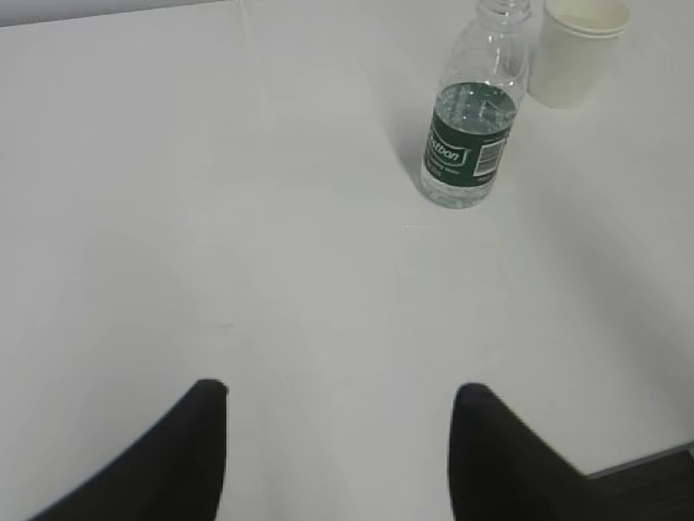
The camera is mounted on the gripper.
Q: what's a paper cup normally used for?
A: It's used to hold a drink for someone to sip from.
Q: Using depth, how far is point (135,43) from point (180,84)?
A: 8.4 cm
Q: Distance from the bottle at pixel (471,111) to the cup at pixel (577,46)?
A: 16.7 cm
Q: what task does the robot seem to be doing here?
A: possibly picking up or pouring a drink
Q: Determine whether the cup at pixel (577,46) is positioned at a distance of less than 70 cm from the camera.
A: yes
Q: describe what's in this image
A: Two dark gripper fingers reach over a white table that has a clear plastic bottle with a green label and a pale cup near the top right.
Q: how far away is the bottle at pixel (471,111) from the camera in this shot
A: 40.3 cm
